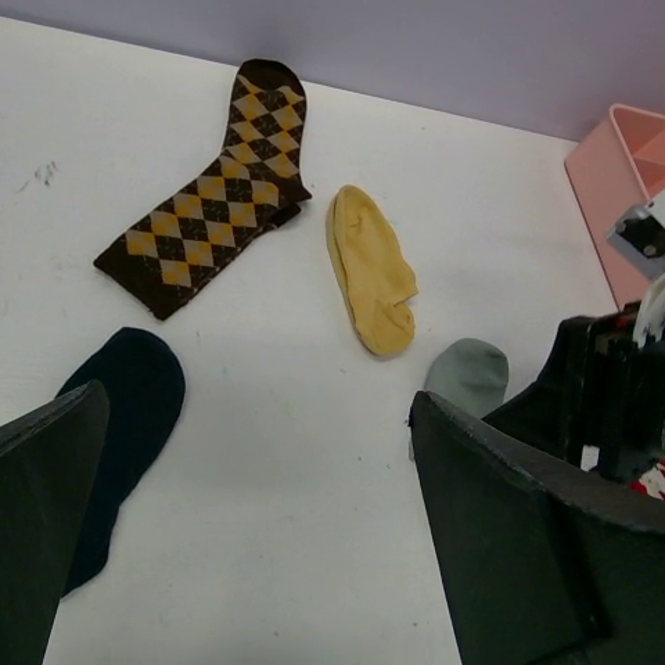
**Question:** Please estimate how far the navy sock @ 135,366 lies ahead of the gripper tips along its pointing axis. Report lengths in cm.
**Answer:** 15.2 centimeters

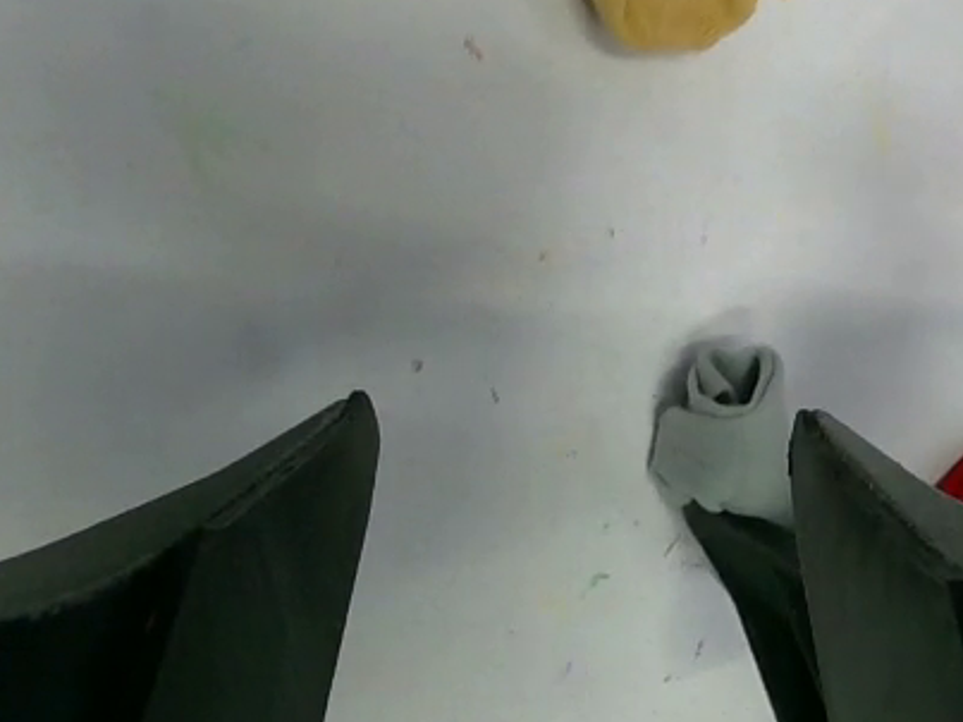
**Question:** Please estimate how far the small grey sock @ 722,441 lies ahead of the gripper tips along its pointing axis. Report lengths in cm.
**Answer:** 6.7 centimeters

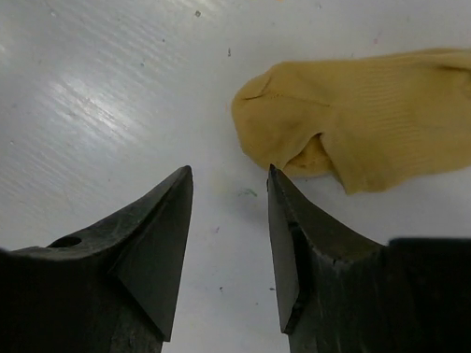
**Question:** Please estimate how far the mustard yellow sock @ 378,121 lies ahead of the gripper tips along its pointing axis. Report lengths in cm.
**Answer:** 5.0 centimeters

